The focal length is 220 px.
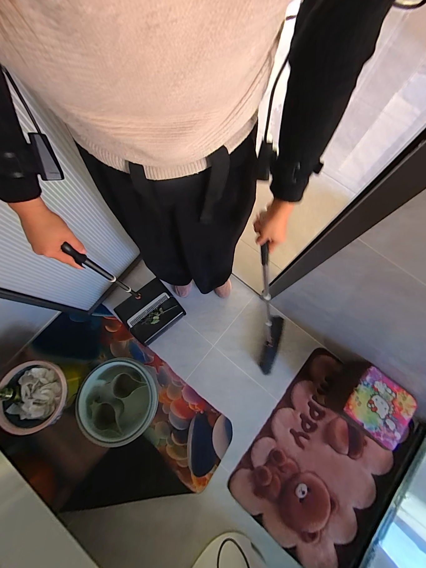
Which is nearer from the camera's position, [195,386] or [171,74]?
[171,74]

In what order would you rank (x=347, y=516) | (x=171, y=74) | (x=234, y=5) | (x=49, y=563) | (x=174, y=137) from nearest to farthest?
(x=234, y=5), (x=171, y=74), (x=174, y=137), (x=49, y=563), (x=347, y=516)

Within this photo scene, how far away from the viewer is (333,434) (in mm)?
1128

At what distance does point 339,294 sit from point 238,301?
596 mm

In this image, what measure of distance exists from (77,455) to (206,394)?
0.750 metres

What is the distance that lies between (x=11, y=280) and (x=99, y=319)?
57.7 cm

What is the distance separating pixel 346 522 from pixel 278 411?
529 mm

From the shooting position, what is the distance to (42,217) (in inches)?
15.71

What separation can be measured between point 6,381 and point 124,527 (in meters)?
0.863

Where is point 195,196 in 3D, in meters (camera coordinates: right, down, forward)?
(-0.037, -0.178, 0.453)

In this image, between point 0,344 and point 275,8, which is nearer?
point 275,8

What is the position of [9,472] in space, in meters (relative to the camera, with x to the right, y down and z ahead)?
(-0.695, 0.644, 0.760)

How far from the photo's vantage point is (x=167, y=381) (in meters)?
1.186

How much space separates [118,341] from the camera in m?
1.222

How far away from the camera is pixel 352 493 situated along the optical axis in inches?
41.53

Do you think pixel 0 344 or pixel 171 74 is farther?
pixel 0 344

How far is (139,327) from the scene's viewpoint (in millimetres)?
1122

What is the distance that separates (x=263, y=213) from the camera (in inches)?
19.46

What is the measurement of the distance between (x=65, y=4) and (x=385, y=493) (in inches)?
67.78

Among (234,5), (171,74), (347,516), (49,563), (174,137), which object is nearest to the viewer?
(234,5)

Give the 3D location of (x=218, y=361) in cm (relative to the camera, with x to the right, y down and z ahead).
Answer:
(3.1, 41.4, 119.2)

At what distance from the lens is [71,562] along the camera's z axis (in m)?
0.725

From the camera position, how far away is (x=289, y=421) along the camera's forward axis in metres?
1.127
